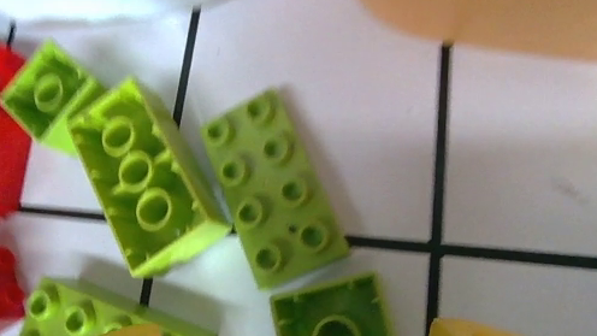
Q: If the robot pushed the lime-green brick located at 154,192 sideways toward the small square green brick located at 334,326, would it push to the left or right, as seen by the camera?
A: right
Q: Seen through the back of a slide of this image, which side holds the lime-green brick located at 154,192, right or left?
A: right
